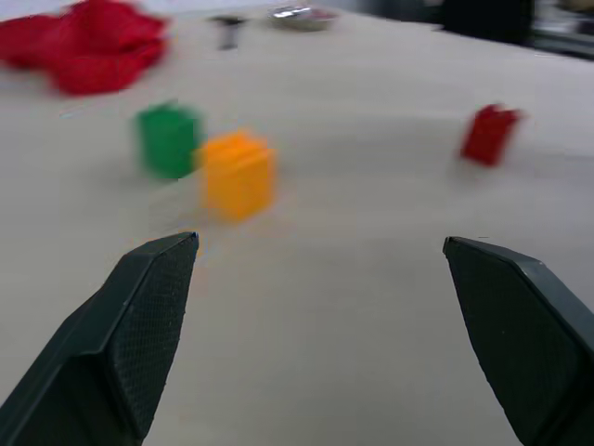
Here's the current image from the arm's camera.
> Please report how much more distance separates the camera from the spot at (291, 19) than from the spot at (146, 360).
The gap is 64.7 cm.
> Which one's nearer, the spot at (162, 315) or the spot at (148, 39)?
Going with the spot at (162, 315).
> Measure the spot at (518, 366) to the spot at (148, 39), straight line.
My estimate is 50.0 cm.
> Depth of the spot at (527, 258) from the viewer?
About 7.7 cm from the camera.
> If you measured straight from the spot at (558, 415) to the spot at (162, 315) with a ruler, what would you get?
The distance is about 7.4 cm.
